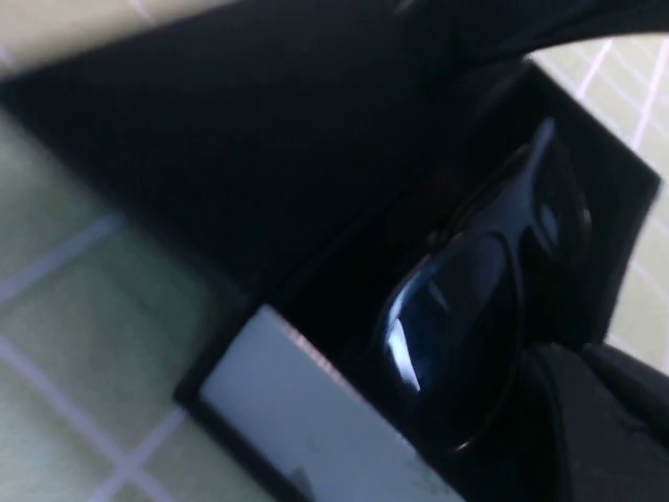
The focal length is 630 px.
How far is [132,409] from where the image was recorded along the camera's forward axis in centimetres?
12.0

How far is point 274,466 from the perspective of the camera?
122 millimetres

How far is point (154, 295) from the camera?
0.135 meters

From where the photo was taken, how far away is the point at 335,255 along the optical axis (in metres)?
0.168

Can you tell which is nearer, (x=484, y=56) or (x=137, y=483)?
(x=137, y=483)

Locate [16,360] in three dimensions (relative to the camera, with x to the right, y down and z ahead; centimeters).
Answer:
(-5.6, 1.8, 11.4)

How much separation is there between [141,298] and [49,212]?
0.026 metres

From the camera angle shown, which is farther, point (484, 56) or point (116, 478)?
point (484, 56)

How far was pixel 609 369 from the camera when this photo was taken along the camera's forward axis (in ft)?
0.281

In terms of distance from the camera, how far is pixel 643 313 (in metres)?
0.227

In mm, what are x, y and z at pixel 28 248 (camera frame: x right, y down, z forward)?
(-59, -2, 125)

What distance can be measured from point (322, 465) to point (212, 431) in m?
0.025

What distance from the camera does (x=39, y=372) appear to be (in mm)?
115

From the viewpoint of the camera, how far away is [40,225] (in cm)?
12.9
